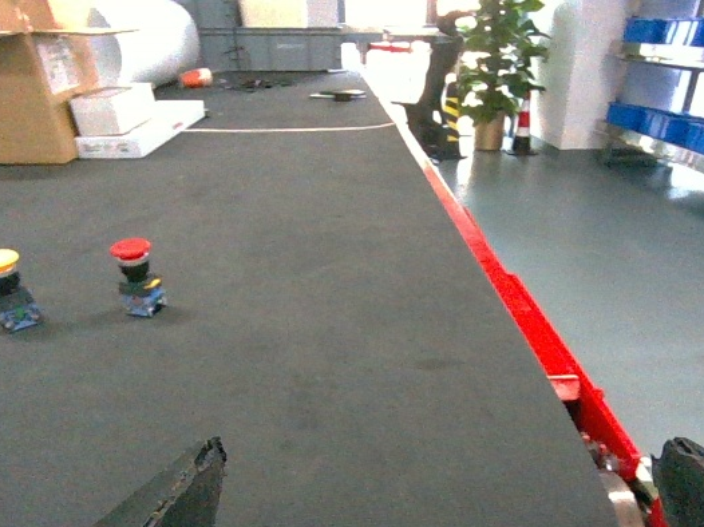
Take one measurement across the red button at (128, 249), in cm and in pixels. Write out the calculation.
Physical size: about 3.9 cm
Edges: (110, 249), (149, 249)
Apparent size = 149 - 110 = 39 px
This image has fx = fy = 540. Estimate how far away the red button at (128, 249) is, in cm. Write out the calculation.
Depth = focal length * physical size / apparent size = 540 * 3.9 / 39 = 54.0 cm
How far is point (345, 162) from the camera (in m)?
1.17
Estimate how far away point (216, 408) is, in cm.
45.0
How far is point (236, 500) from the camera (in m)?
0.37
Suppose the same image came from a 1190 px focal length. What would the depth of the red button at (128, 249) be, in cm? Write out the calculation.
Depth = focal length * physical size / apparent size = 1190 * 3.9 / 39 = 119.0 cm
